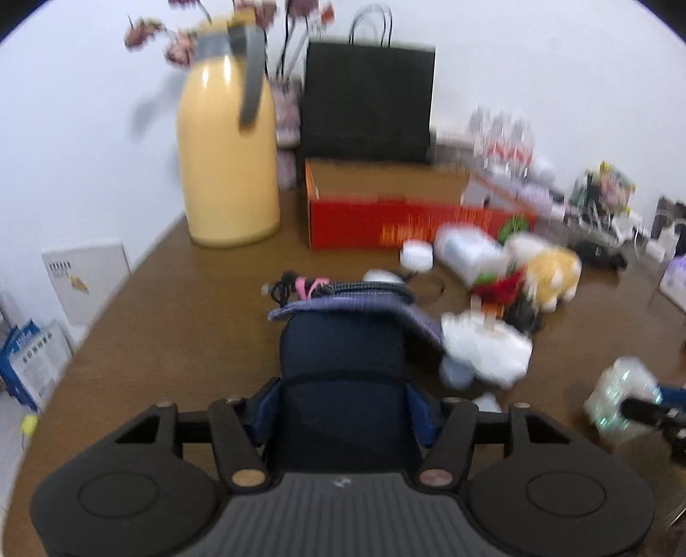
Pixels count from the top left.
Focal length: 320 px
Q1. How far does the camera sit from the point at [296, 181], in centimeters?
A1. Roughly 63 centimeters.

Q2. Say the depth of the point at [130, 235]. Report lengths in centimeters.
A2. Roughly 76 centimeters.

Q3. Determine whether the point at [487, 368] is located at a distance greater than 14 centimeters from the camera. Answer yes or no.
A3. Yes.

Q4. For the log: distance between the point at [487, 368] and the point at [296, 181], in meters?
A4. Roughly 0.56 meters.

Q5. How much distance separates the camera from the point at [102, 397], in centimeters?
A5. Roughly 19 centimeters.

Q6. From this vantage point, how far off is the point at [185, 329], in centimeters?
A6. Roughly 27 centimeters.

